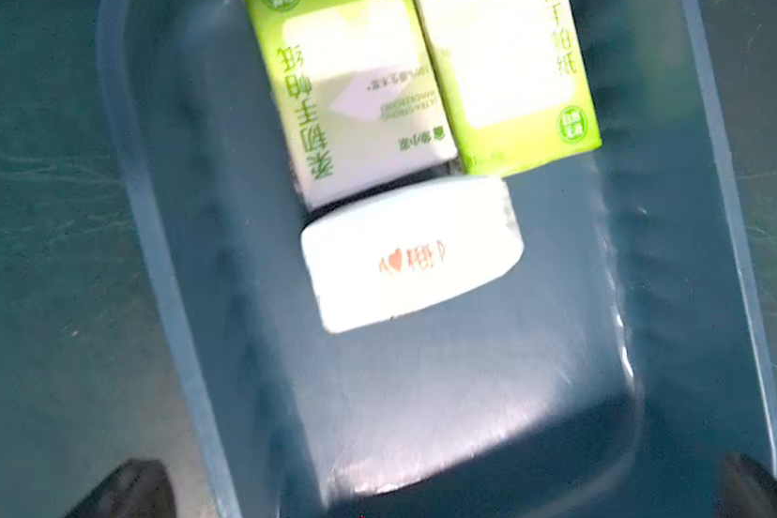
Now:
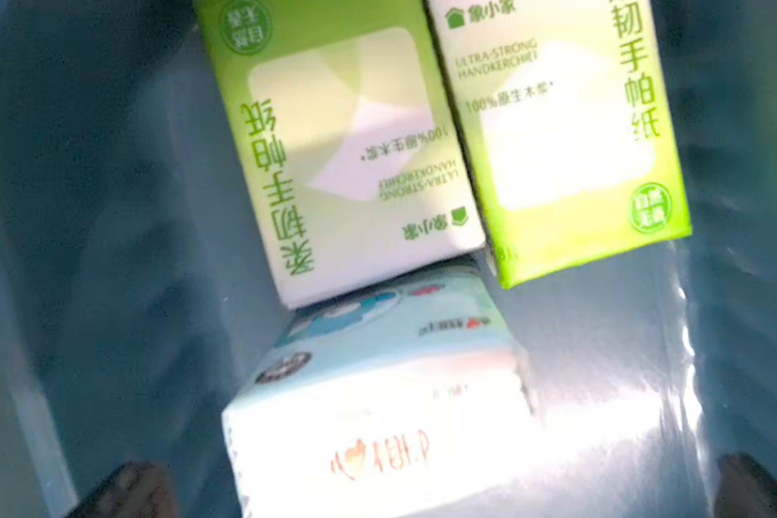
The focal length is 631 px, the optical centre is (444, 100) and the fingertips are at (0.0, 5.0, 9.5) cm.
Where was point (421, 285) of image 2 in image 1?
[412, 184]
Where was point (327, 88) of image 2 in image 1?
[342, 36]
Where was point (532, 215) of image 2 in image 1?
[490, 131]
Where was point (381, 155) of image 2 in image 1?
[382, 86]
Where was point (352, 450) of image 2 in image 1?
[393, 256]
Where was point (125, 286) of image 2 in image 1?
[185, 191]
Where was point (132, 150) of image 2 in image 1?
[180, 96]
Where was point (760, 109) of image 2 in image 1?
[642, 55]
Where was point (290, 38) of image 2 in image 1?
[314, 0]
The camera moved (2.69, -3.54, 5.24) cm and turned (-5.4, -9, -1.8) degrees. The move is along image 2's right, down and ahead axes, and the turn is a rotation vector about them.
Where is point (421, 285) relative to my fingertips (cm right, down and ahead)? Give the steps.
In image 1: (412, 184)
Lens distortion: small
With the camera's turn undone = (412, 184) rotated by (5.4, 9, 1.8) degrees = (510, 125)
Disparity in y = 125 - 285 = -160 px
Pixels from centre = 125 - 100 = 25 px
Depth = (focal length * move down - pixels from centre * move ahead) / disparity = (631 * (-3.54) - 25 * 5.24) / (-160) = (-2233.74 - 131) / (-160) = -2364.74 / (-160) = 14.8 cm
Right of the camera: about -0.5 cm
Down from the camera: about 4.0 cm
From the fingertips = (right, down, depth) - fingertips = (-0.5, 4.0, 14.8) - (0.0, 5.0, 9.5) = (-0.5, -1.0, 5.3) cm
Between the fingers? no
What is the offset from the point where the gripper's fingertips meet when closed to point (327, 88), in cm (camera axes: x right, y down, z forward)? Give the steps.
In image 1: (342, 36)
Lens distortion: small
With the camera's turn undone = (342, 36) rotated by (5.4, 9, 1.8) degrees = (444, -25)
Disparity in x = 444 - 327 = 117 px
Pixels from centre = 444 - 444 = 0 px
Depth = (focal length * move right - pixels from centre * move ahead) / disparity = (631 * 2.69 - 0 * 5.24) / 117 = (1697.39 - 0) / 117 = 1697.39 / 117 = 14.5 cm
Right of the camera = (x - centre x) * depth / focal length = (327 - 444) * 14.5 / 631 = -2.7 cm
Down from the camera = (y - centre y) * depth / focal length = (88 - 100) * 14.5 / 631 = -0.3 cm
From the fingertips = (right, down, depth) - fingertips = (-2.7, -0.3, 14.5) - (0.0, 5.0, 9.5) = (-2.7, -5.3, 5.0) cm
Between the fingers? no
